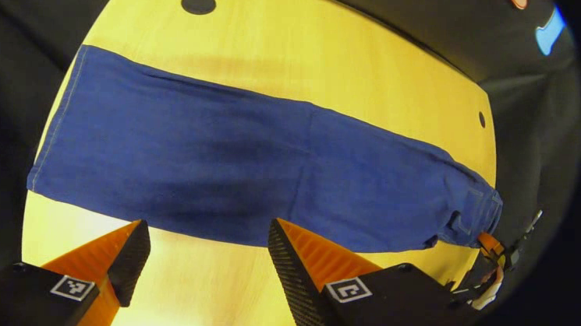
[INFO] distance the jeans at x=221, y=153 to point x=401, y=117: 12.4 inches
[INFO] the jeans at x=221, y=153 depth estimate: 10.5 inches
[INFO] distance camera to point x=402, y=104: 16.2 inches
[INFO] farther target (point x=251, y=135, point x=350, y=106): Point x=350, y=106
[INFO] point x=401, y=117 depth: 15.9 inches
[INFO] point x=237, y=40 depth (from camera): 11.7 inches
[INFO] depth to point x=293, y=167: 11.8 inches
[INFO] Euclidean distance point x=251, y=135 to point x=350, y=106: 6.4 inches
